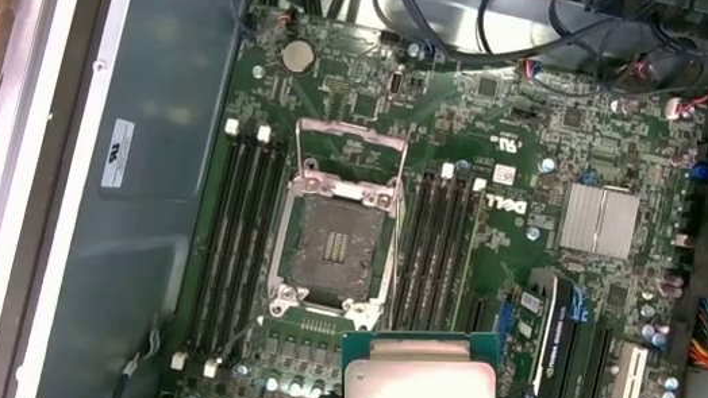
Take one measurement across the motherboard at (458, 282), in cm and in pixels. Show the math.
Actual size ≈ 30.6 cm
Opposite edges: (196, 228), (669, 327)
Apparent size = √((669 − 196)² + (327 − 228)²) = 483 px
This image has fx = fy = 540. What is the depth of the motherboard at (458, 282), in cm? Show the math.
Distance = focal length × actual size / apparent size = 540 × 30.6 / 483 = 34.2 cm
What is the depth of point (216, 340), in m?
0.34
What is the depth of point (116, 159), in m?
0.23
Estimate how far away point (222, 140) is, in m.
0.34
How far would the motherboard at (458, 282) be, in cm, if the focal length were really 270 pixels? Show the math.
Distance = focal length × actual size / apparent size = 270 × 30.6 / 483 = 17.1 cm
